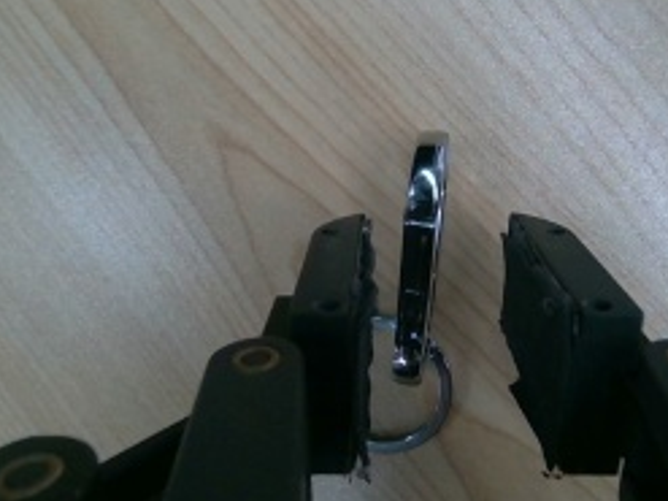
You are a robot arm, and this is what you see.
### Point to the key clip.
x=423, y=258

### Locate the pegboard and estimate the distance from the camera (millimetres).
I can't spot any pegboard.

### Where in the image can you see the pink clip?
No pink clip in view, so I can't say.

